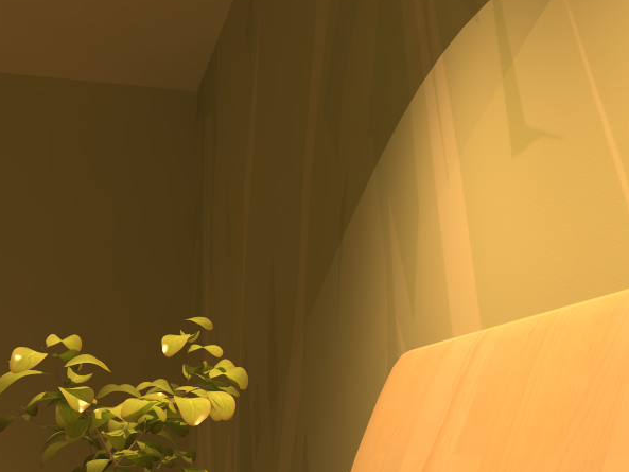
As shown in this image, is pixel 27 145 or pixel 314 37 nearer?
pixel 314 37

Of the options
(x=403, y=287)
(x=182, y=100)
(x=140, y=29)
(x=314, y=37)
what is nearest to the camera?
(x=403, y=287)

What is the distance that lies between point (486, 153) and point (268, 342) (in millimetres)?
1404

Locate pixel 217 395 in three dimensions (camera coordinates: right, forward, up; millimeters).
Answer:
(-135, 1306, -222)

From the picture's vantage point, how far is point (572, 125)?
1.09 meters

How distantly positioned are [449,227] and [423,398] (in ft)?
1.02

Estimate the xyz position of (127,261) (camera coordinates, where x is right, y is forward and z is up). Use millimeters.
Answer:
(-832, 4174, -114)

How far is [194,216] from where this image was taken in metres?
4.28

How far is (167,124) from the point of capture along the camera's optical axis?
436cm

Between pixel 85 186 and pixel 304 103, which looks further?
pixel 85 186

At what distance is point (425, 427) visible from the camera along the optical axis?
1.15 metres

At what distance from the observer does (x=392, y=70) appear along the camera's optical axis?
5.62 feet

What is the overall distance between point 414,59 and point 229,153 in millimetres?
1882

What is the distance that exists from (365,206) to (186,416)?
2.31ft

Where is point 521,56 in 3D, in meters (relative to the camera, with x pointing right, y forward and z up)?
(0.27, 1.22, 0.23)

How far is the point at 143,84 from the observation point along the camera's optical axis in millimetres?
4347

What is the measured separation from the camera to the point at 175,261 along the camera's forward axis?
4229 mm

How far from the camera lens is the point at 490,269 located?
4.18 ft

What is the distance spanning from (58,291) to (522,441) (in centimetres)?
343

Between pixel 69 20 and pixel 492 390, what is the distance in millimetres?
3097

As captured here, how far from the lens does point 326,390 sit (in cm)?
202

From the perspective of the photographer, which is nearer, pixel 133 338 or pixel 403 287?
pixel 403 287

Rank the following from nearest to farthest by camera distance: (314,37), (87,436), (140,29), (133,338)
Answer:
(87,436)
(314,37)
(140,29)
(133,338)
